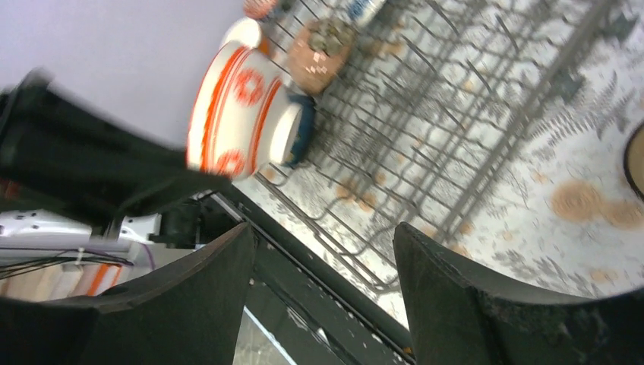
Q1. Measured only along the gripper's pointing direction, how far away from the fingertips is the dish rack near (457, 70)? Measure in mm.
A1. In the pointing direction, the distance still to close between the jaws and the dish rack near (457, 70) is 336 millimeters.

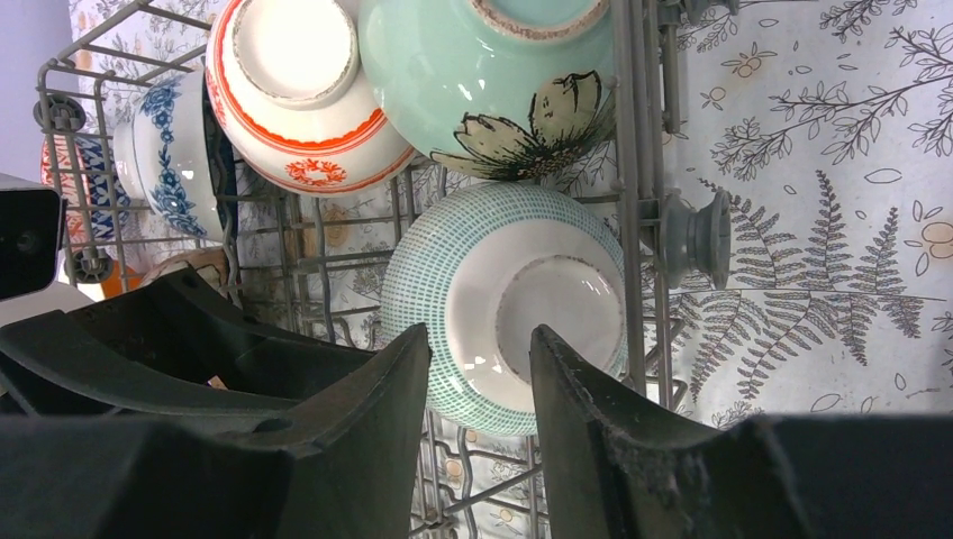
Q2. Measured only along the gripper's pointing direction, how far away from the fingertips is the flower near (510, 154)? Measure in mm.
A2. In the pointing direction, the distance still to close between the jaws and the flower near (510, 154) is 75 millimeters.

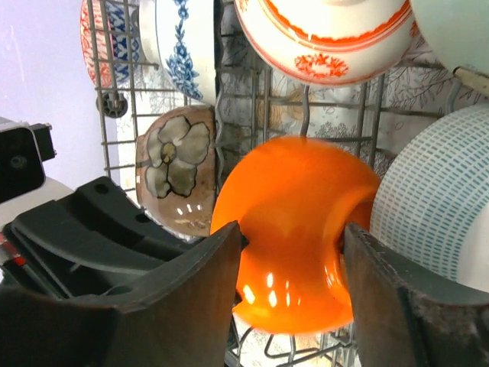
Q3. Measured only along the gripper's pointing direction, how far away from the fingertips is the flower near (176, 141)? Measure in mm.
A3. In the pointing direction, the distance still to close between the jaws and the flower near (176, 141) is 120 millimeters.

